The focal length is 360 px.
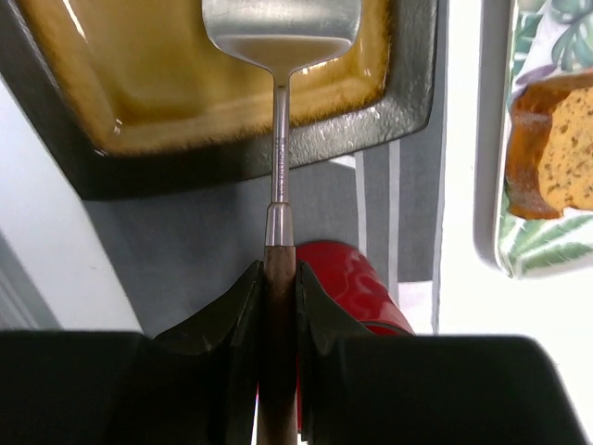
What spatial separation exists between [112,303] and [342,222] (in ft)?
0.545

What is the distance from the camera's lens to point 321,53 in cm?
13.4

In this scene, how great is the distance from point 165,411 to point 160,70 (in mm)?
176

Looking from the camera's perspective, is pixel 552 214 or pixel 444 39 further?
pixel 552 214

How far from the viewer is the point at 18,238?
21.8cm

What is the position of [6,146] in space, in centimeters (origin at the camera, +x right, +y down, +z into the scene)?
(-15.5, -4.4, 19.2)

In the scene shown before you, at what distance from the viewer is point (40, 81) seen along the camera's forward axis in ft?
0.531

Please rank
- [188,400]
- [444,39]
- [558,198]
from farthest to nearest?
[558,198] → [444,39] → [188,400]

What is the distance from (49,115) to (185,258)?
0.357 ft

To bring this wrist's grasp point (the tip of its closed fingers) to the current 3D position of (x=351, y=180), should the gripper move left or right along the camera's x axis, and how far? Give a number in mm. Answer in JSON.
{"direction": "right", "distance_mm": 40}

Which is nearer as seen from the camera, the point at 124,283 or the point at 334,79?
the point at 334,79

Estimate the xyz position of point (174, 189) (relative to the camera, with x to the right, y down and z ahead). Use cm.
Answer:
(-6.6, -2.1, 19.7)

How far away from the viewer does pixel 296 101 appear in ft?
0.627

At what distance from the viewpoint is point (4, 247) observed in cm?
21.9

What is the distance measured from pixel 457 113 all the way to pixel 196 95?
0.150 metres

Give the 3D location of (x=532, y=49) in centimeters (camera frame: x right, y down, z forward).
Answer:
(13.1, -9.9, 20.0)

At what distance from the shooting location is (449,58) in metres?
0.199

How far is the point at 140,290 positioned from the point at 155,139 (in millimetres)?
110

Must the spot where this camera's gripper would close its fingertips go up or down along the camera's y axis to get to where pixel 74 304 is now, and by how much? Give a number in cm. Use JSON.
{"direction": "down", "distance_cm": 3.6}

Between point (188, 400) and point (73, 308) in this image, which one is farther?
point (73, 308)

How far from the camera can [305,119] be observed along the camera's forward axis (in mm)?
190

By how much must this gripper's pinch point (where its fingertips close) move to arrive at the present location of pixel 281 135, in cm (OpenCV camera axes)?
(0.1, -4.8, -2.5)

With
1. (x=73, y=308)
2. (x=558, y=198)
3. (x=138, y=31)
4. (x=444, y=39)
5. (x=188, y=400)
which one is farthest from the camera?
(x=73, y=308)

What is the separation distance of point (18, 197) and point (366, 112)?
202 millimetres

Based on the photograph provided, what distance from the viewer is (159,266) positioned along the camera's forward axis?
0.237m

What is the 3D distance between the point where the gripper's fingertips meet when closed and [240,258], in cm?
9.7

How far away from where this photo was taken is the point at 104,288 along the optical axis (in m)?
0.241
